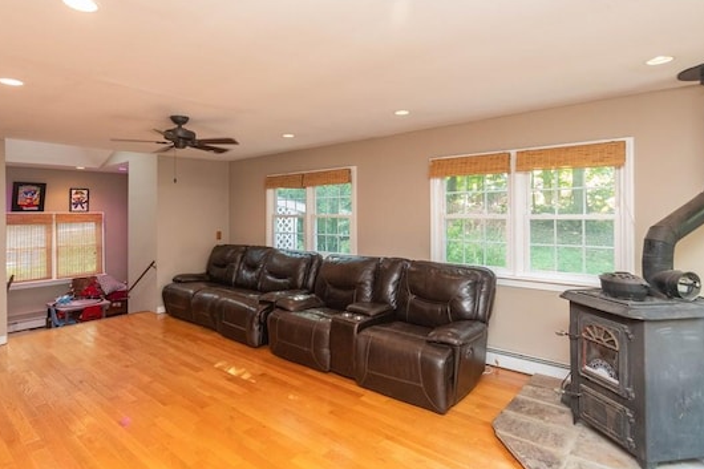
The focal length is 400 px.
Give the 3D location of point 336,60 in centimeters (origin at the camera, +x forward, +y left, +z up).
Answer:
(244, 9, 103)

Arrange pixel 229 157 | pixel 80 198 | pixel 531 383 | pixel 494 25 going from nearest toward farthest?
pixel 494 25 → pixel 531 383 → pixel 229 157 → pixel 80 198

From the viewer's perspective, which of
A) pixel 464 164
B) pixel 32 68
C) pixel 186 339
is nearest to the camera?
pixel 32 68

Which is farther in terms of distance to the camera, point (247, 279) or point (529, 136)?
point (247, 279)

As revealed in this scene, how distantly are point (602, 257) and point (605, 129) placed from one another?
1.04 metres

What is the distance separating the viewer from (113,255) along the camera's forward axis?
334 inches

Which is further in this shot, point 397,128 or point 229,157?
point 229,157

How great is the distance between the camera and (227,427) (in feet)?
9.04

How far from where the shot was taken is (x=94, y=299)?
755cm

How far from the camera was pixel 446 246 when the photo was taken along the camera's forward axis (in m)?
4.22

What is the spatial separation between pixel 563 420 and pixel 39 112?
4.87 metres

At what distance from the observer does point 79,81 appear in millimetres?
2770

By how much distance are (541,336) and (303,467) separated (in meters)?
2.42

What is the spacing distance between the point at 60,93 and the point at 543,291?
4.23m

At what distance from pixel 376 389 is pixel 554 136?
2.67 meters

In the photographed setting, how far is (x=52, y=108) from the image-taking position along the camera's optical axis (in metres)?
3.40

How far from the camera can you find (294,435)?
8.72 ft

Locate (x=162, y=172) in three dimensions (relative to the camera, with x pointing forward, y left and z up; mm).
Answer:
(5973, 2812, 915)

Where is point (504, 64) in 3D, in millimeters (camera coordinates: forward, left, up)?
(2515, -938, 1042)

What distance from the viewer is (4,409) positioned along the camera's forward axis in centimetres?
296

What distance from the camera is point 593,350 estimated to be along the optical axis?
101 inches

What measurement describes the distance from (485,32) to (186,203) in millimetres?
5319

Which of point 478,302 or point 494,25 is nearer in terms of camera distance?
point 494,25
